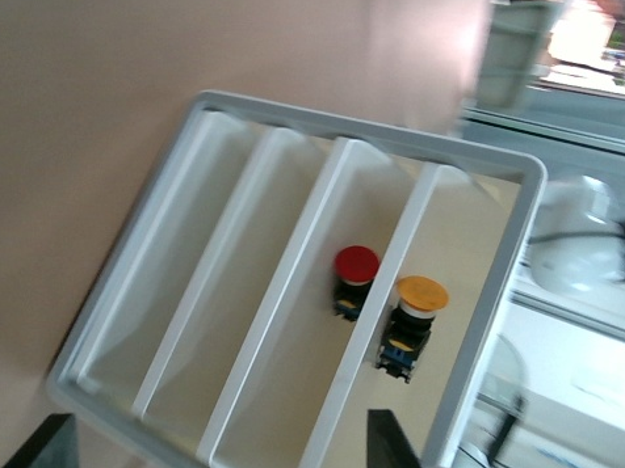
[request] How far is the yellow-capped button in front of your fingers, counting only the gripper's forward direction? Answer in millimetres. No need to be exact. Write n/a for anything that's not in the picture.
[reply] Something like 190mm.
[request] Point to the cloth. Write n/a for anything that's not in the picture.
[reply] n/a
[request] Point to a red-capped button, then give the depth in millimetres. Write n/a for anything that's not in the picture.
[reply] 356,279, 422mm
